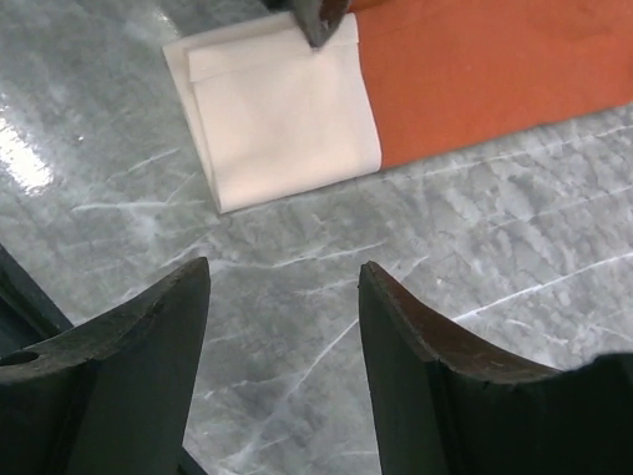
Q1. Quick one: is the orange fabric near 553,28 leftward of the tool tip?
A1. No

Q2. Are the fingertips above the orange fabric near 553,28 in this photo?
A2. No

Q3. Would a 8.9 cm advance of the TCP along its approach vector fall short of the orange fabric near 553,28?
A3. Yes

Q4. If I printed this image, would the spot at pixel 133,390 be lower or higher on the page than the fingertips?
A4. Lower

